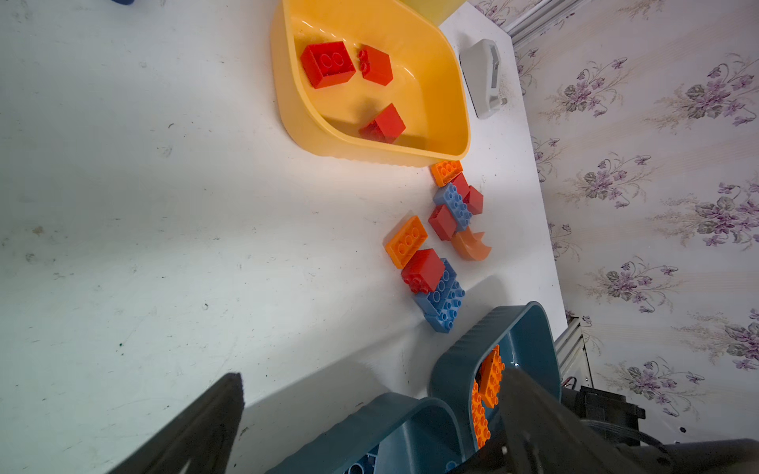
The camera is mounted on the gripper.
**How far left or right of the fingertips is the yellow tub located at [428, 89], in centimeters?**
right 8.2 cm

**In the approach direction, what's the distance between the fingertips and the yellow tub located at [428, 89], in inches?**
14.6 in

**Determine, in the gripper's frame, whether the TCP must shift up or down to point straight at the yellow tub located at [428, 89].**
up

